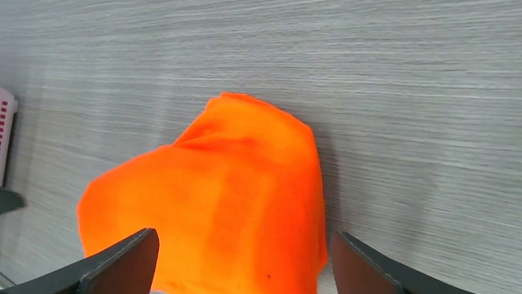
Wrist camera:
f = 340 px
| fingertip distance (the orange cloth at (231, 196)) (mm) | 83 |
